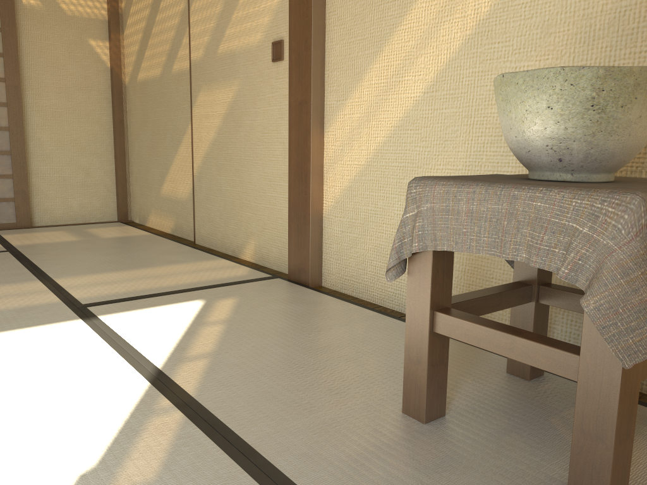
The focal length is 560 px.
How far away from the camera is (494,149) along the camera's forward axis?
1.89m

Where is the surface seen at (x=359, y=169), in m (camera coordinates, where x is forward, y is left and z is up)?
(2.44, -0.16, 0.32)

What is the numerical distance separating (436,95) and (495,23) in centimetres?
32

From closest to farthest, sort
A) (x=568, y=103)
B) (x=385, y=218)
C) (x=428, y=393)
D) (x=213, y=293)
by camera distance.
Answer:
(x=568, y=103)
(x=428, y=393)
(x=385, y=218)
(x=213, y=293)

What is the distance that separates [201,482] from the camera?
1.11 metres

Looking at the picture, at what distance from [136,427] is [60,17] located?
166 inches

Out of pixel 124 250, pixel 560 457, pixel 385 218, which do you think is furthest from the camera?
pixel 124 250

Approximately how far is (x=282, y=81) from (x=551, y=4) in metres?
1.48

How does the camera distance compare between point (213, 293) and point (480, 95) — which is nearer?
point (480, 95)

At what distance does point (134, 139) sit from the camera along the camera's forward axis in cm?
473

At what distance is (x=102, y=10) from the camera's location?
15.3 ft

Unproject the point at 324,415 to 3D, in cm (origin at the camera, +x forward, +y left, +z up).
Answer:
(139, 0, -43)

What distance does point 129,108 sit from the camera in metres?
4.78

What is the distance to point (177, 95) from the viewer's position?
396 centimetres

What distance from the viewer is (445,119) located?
2043 millimetres

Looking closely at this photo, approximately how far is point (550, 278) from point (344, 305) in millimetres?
964

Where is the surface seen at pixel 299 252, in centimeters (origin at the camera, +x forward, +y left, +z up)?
(274, 12, -5)

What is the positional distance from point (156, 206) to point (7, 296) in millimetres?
2109

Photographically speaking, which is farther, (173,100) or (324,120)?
(173,100)

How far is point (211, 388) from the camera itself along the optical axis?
1542 mm

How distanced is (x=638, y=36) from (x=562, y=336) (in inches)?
34.9

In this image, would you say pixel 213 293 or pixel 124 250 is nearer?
pixel 213 293

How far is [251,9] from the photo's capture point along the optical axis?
3038 mm
